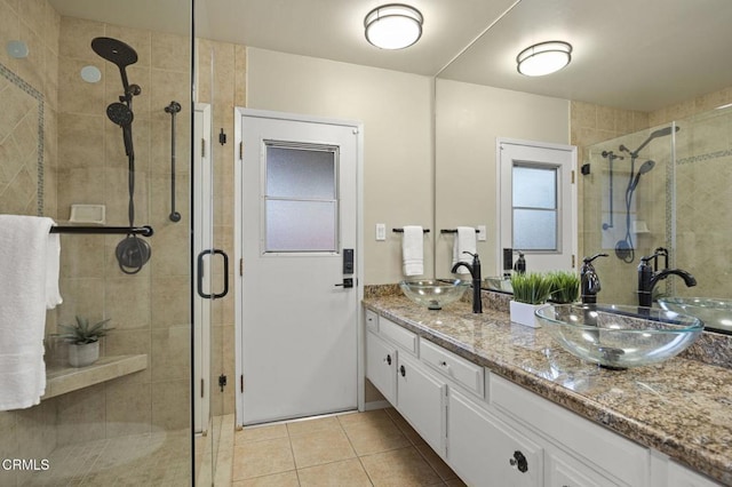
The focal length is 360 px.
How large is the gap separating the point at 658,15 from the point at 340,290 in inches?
84.5

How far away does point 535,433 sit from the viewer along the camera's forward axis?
104 centimetres

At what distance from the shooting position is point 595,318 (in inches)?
55.7

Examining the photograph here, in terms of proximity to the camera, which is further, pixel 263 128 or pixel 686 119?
pixel 263 128

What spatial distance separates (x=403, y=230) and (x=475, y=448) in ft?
5.32

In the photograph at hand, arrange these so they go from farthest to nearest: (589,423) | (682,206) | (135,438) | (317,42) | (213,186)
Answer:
1. (317,42)
2. (213,186)
3. (135,438)
4. (682,206)
5. (589,423)

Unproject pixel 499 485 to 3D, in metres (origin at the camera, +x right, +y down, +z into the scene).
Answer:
(0.44, 0.80, 1.19)

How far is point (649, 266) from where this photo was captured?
1304 millimetres

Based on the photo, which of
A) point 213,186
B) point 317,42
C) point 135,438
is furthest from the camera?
point 317,42

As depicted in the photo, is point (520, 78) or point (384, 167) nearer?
point (520, 78)

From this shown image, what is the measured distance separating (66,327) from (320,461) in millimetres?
1409

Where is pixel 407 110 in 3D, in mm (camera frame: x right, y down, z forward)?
(322, -1028, 2770)

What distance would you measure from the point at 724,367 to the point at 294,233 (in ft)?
7.12

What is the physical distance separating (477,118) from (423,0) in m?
0.80

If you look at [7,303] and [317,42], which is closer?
[7,303]

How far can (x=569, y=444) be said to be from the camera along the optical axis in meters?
0.92

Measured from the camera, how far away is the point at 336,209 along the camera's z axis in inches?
102

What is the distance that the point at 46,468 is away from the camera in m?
1.32

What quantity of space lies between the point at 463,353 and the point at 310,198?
157cm

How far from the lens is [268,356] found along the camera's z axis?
2.42 metres

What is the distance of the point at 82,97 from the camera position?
4.53ft

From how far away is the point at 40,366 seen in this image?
105 cm

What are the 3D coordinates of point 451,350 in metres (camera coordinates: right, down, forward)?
(0.35, 0.44, 1.47)
